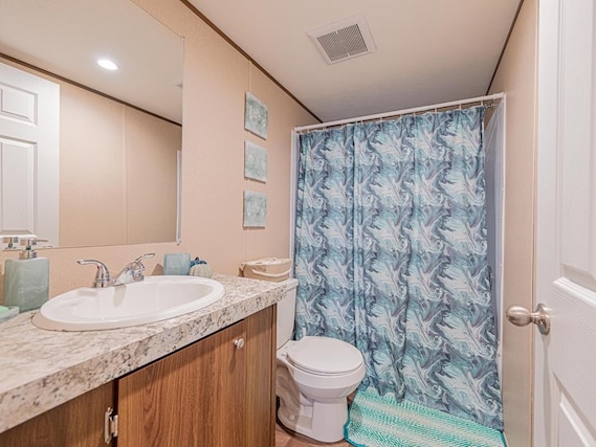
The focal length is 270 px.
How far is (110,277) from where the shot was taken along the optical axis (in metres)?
0.97

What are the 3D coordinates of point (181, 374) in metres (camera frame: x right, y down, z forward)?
(-0.30, 0.40, 0.73)

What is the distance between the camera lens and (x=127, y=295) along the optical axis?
1.00 m

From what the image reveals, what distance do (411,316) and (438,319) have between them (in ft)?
0.55

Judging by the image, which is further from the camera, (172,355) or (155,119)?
(155,119)

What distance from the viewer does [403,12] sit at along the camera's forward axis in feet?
4.43

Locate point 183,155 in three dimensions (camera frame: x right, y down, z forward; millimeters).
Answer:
(-545, -327, 1330)

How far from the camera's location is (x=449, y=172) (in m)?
1.74

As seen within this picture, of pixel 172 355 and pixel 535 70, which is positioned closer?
pixel 172 355

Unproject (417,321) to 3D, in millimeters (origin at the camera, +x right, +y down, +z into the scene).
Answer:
(806, 661, 1807)

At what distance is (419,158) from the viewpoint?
182 centimetres

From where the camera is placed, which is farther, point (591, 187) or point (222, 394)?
point (222, 394)

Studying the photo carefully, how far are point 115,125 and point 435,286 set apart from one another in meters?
1.92

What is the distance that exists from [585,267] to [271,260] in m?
1.55

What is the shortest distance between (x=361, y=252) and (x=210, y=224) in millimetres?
1084

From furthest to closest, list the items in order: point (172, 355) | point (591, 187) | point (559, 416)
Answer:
1. point (172, 355)
2. point (559, 416)
3. point (591, 187)

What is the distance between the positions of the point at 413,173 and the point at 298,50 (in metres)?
1.08

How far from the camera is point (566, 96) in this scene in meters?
0.53

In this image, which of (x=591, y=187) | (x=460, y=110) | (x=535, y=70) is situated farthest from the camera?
(x=460, y=110)

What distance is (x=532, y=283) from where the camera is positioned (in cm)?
106

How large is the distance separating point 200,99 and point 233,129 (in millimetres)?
252

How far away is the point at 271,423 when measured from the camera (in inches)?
44.9

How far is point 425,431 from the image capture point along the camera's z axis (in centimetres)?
154
